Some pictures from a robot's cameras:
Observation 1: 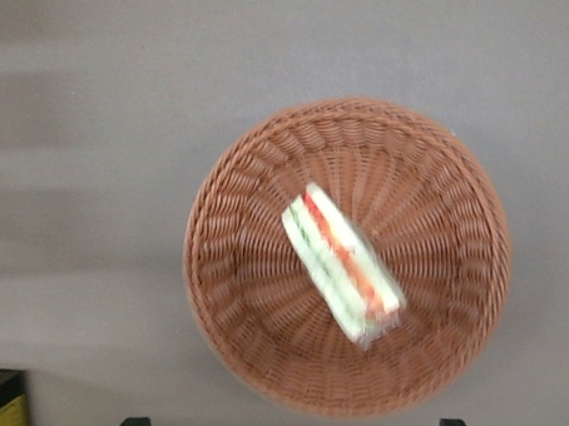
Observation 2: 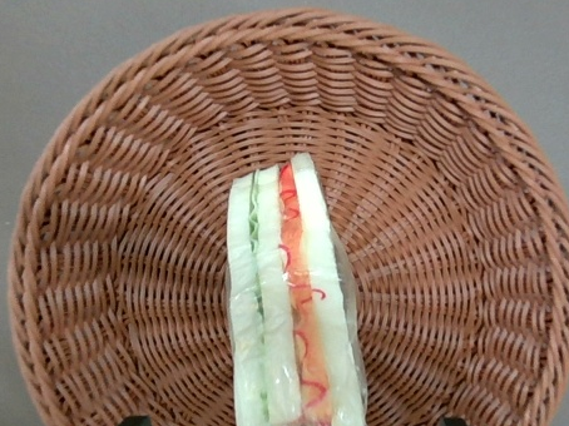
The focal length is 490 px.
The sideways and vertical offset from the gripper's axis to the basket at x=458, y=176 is 8 centimetres to the right and 9 centimetres up.
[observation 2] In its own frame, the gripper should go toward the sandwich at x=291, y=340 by 1 centimetre to the left and 2 centimetres up.
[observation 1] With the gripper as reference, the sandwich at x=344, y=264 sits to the right.
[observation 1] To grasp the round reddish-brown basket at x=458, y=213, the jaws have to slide right.
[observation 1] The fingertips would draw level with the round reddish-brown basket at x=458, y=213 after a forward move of 31 centimetres.
